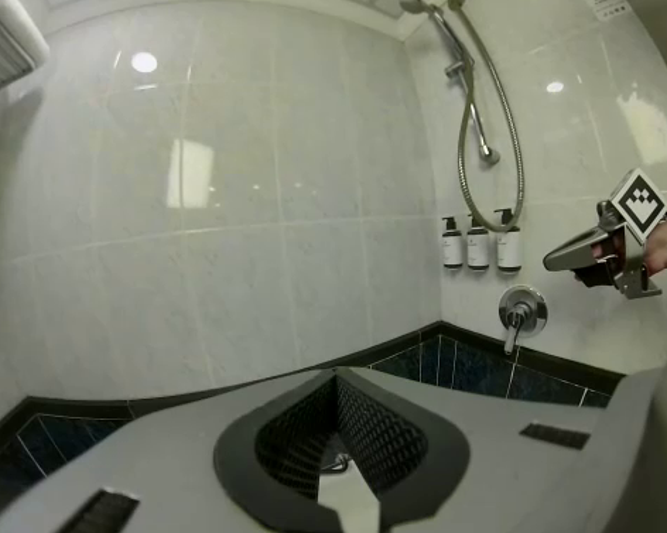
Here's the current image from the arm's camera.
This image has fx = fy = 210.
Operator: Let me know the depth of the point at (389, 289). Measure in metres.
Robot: 0.668m
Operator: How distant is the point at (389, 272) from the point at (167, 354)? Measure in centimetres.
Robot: 65.7cm
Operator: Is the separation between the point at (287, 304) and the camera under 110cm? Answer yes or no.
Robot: yes
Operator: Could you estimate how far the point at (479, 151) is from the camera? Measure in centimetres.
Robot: 48.7cm
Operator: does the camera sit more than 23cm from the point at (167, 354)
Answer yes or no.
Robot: yes
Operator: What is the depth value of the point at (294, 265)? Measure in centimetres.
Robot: 54.0cm
